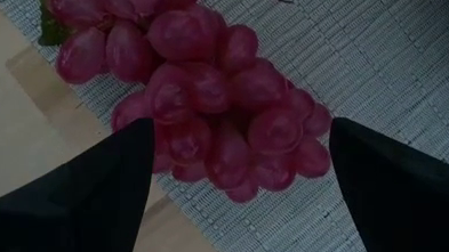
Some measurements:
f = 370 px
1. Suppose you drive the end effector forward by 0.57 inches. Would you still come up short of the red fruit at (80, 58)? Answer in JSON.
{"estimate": true}
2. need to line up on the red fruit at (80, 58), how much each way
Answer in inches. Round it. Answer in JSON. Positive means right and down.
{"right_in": -2, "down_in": -1}
